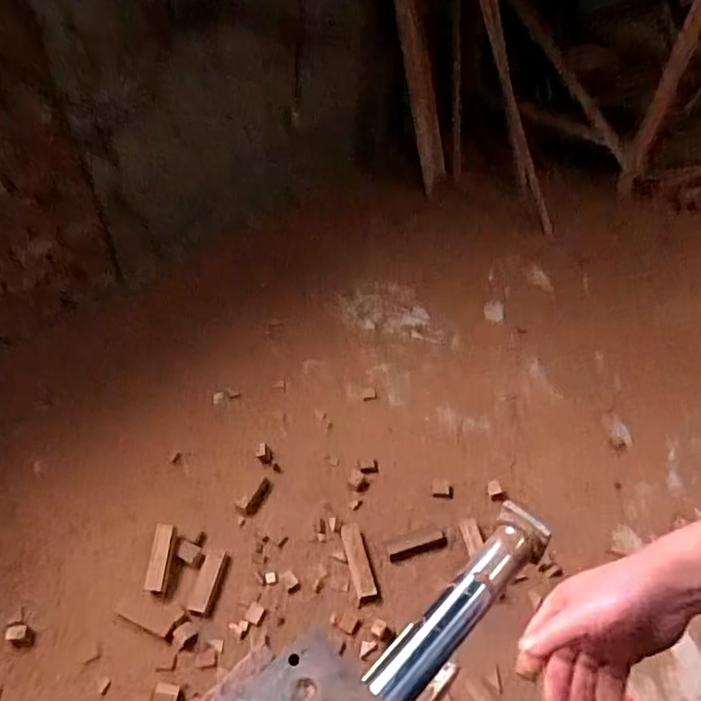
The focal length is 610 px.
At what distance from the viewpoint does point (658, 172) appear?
6.880 feet

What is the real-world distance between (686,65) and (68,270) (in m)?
2.039

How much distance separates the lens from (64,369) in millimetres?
2067

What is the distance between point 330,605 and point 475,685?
0.328 metres

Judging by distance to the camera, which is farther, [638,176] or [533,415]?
[638,176]

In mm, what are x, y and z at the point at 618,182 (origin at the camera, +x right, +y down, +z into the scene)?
(902, -562, 2057)

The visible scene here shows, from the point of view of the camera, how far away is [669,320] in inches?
82.23

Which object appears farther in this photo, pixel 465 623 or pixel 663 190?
pixel 663 190

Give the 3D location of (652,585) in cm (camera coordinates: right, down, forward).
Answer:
(22.2, 17.3, 44.5)

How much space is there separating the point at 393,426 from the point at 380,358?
235 millimetres

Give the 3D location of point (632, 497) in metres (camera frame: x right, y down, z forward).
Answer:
(0.680, 0.355, 1.465)

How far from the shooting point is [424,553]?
1.331 m

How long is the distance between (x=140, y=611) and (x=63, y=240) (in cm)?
110.7

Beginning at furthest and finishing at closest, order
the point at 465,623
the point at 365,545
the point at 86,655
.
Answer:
the point at 365,545
the point at 86,655
the point at 465,623

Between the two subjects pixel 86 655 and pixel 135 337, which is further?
pixel 135 337

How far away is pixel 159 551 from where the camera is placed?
1.303 metres

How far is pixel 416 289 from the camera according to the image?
2.097m

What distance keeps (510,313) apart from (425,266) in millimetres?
351

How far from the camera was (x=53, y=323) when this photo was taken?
193.7 cm

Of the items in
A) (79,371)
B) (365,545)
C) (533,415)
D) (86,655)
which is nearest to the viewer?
(86,655)

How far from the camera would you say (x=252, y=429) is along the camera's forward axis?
1.565m

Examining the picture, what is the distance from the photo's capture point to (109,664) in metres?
1.165

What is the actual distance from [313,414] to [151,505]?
1.521 ft
